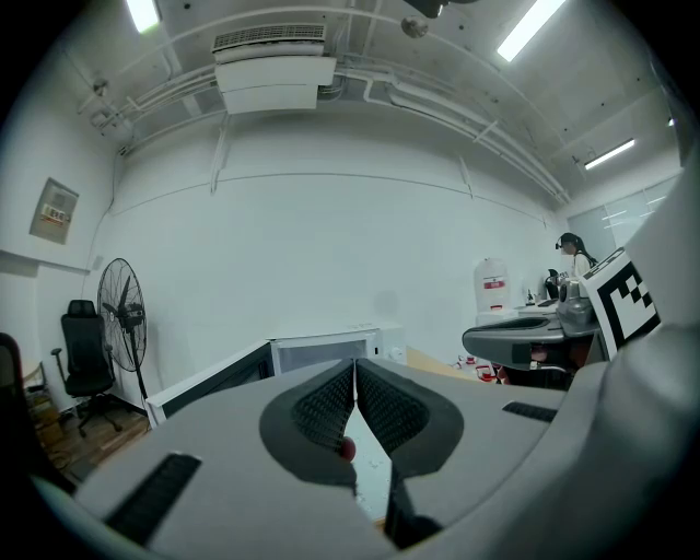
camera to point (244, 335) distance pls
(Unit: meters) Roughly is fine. 0.95 m
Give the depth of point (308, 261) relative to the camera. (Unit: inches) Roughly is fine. 43 in
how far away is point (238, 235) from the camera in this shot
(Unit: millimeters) 1014 mm
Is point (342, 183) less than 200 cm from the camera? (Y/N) Y
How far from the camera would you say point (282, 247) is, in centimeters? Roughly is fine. 107 cm
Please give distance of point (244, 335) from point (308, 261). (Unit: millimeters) 658 mm
